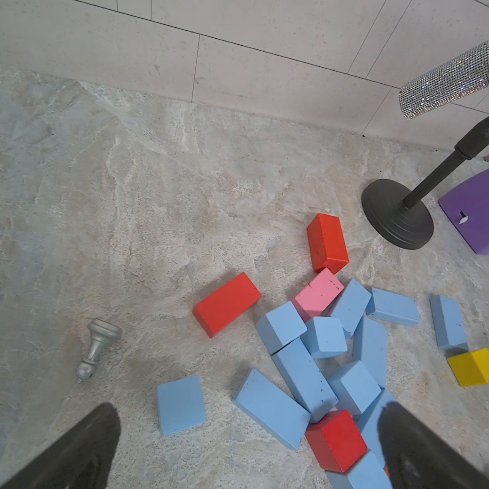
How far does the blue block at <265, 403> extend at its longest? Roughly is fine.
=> Around 6 centimeters
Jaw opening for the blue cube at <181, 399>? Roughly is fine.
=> Around 3 centimeters
